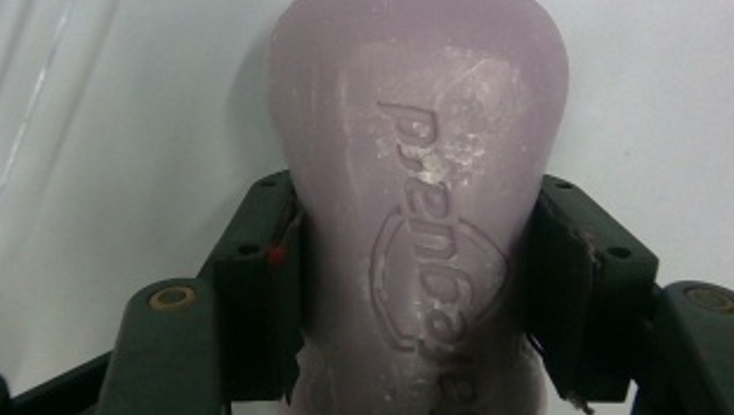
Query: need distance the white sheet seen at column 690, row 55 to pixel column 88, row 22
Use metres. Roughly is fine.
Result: approx. 0.12 metres
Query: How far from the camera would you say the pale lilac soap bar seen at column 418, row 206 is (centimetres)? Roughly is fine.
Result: approx. 8 centimetres
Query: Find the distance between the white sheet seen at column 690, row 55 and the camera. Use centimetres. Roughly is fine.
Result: approx. 11 centimetres
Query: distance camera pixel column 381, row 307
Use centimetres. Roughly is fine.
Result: approx. 8 centimetres
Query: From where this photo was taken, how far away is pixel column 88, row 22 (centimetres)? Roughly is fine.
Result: approx. 10 centimetres
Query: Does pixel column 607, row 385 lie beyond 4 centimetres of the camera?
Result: yes
